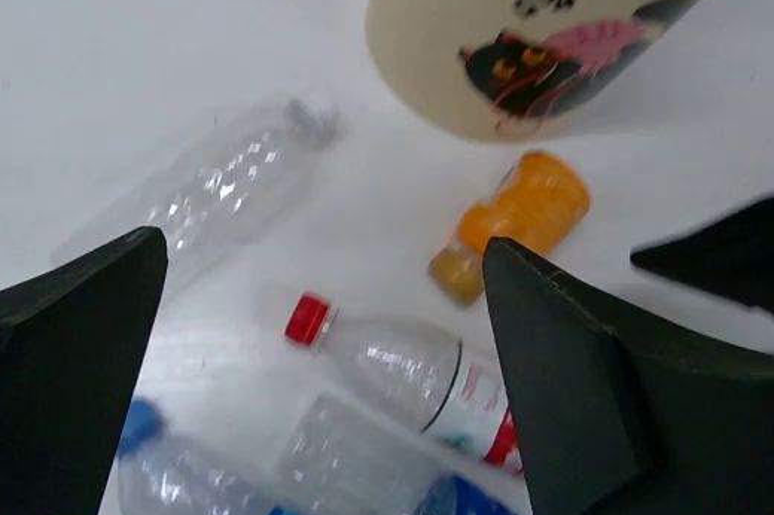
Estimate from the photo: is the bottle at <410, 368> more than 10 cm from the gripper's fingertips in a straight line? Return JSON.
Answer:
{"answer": true}
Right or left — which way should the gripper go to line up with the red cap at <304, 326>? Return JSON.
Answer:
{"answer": "left"}
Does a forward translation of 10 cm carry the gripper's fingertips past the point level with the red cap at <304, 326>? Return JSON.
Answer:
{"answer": true}
